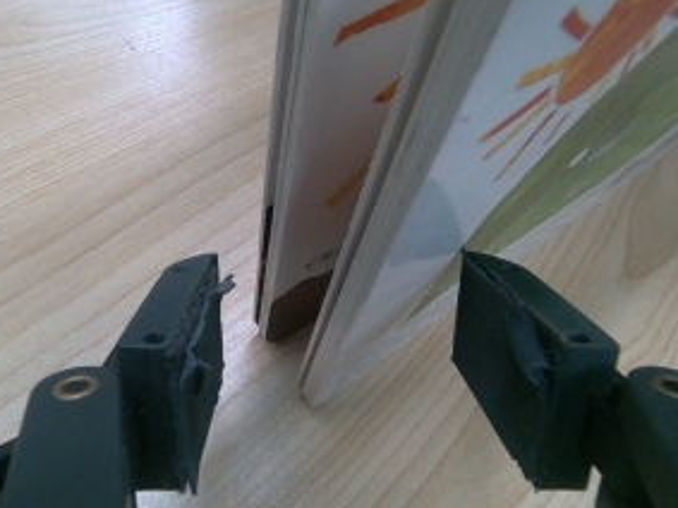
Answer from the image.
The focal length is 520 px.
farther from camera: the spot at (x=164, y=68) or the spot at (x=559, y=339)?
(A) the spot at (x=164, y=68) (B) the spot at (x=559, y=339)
A
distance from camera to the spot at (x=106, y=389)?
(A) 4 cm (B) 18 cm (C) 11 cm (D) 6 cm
D
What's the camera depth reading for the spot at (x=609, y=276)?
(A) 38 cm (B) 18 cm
B
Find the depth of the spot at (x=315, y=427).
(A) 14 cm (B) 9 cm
A
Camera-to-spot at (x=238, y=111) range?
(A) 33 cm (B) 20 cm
B
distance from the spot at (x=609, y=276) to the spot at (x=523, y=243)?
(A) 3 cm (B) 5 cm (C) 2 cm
A
